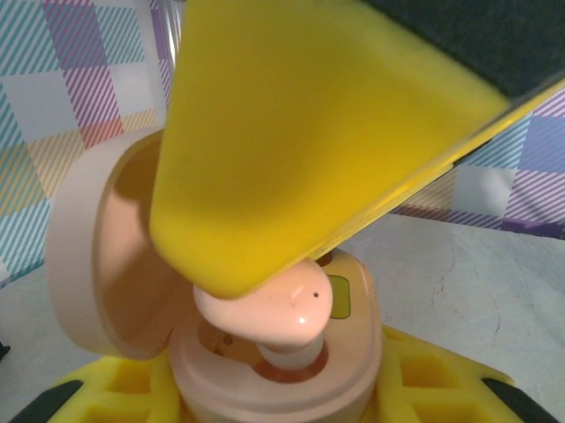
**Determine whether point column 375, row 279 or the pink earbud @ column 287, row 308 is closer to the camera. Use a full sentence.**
Weighing point column 375, row 279 against the pink earbud @ column 287, row 308 for camera distance, the nearer is the pink earbud @ column 287, row 308.

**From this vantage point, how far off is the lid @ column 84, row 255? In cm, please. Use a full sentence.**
Measured from the camera, the lid @ column 84, row 255 is 4.3 cm away.

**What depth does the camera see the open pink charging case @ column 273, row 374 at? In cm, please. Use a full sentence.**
The open pink charging case @ column 273, row 374 is at a depth of 5.5 cm.

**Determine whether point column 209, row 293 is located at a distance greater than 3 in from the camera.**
No

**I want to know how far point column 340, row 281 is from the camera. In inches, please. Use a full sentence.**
Point column 340, row 281 lies at roughly 3.1 in from the camera.

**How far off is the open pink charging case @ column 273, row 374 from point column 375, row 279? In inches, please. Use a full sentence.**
Between point column 375, row 279 and the open pink charging case @ column 273, row 374, the distance is 16.5 in.

